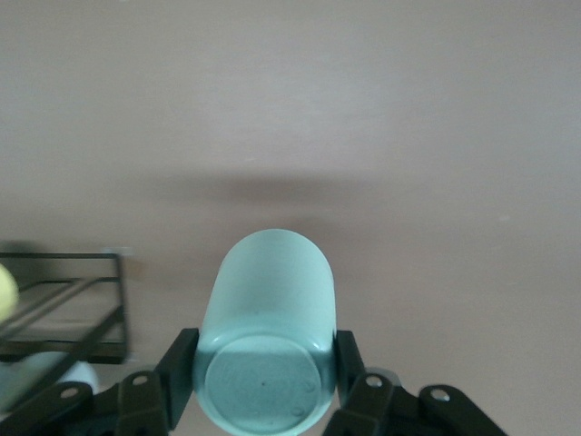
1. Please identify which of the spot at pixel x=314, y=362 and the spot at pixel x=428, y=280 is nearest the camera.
The spot at pixel x=314, y=362 is closer.
